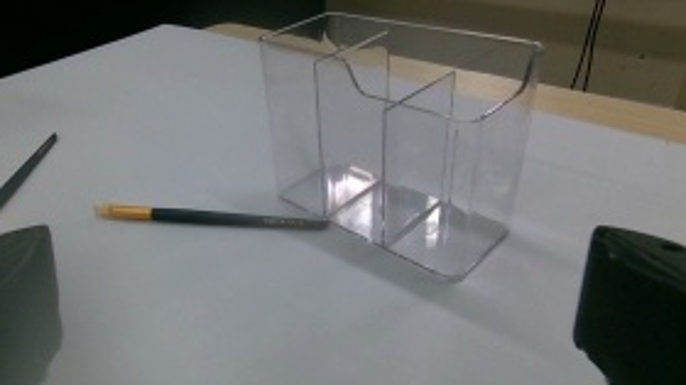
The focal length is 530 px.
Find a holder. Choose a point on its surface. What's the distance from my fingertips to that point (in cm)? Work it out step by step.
Where the fingertips would meet: at (308, 238), depth ≈ 11.2 cm
Holder: at (405, 141), depth ≈ 23.4 cm
Ahead = object depth - fingertip depth = 23.4 - 11.2 = 12.2 cm
Right of the fingertips ≈ 5.2 cm
Down from the fingertips ≈ -3.5 cm
Straight-line distance = √(ahead² + right² + down²) = √(12.2² + 5.2² + (-3.5)²) = 13.7 cm
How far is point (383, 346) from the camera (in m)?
0.227
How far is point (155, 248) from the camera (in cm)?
30.3
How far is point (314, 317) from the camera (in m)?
0.246
